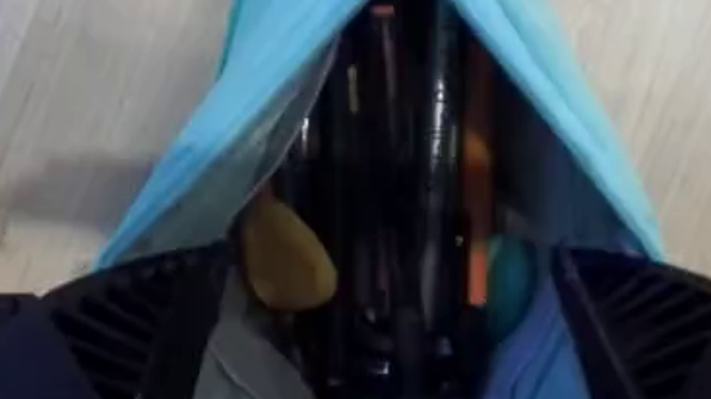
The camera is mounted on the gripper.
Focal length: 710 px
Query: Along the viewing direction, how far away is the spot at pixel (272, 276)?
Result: 23.9 cm.
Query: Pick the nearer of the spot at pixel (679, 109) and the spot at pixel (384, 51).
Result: The spot at pixel (384, 51).
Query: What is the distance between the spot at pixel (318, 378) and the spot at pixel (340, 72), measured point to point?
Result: 10.4 cm.
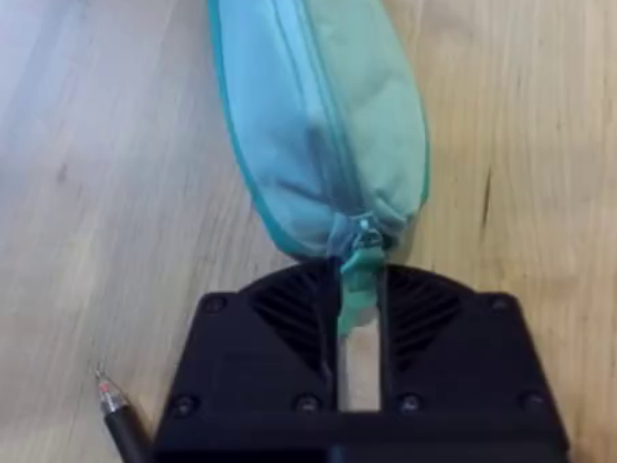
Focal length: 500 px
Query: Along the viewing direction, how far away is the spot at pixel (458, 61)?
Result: 26.4 cm.
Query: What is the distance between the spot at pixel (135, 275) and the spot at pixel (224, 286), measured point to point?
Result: 4.2 cm.
